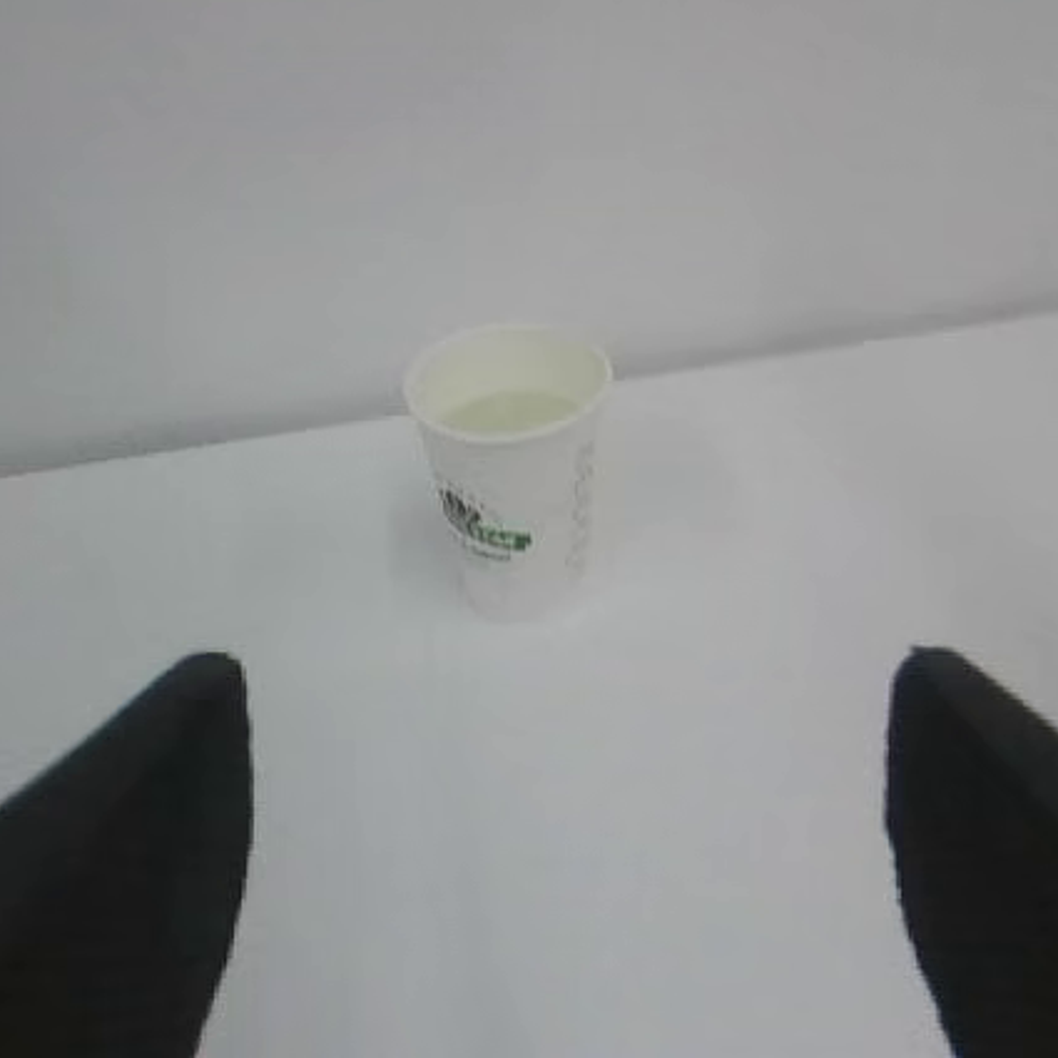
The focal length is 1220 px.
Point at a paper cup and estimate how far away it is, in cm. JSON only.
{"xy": [509, 469], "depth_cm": 48.3}
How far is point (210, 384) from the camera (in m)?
0.679
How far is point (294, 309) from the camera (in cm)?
66.1
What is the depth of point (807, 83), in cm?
63.8
